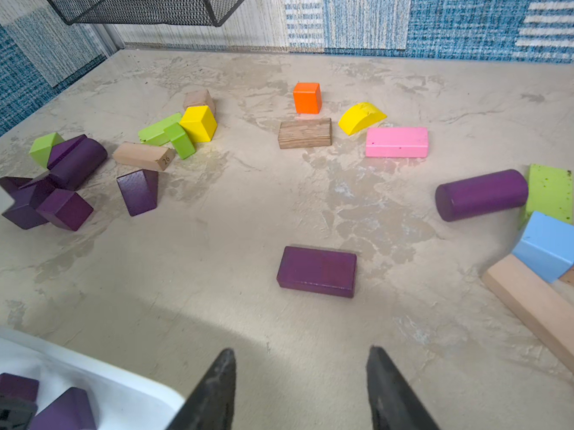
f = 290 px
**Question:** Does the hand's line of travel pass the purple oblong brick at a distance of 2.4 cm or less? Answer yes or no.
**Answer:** no

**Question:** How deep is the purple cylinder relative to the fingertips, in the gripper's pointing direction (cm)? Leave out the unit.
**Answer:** 15

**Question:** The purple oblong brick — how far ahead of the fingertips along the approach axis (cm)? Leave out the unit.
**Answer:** 12

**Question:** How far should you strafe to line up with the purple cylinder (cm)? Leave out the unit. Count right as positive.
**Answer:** +14

